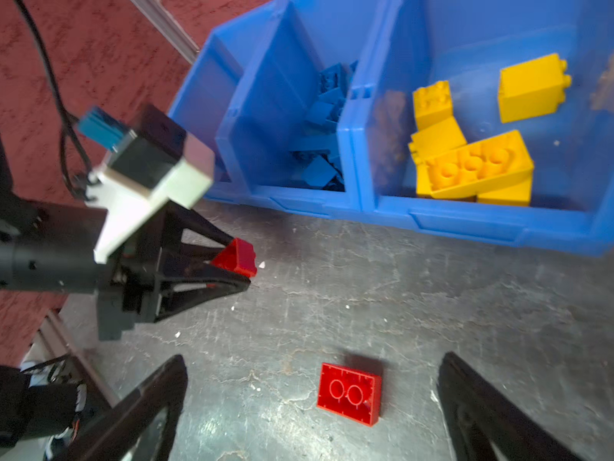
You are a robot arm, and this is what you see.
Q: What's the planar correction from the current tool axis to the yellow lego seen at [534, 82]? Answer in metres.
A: 0.184 to the right and 0.092 up
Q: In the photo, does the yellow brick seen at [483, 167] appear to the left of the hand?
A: No
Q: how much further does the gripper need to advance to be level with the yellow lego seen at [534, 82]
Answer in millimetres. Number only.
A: 178
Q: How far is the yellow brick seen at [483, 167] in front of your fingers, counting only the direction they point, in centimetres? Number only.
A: 12.6
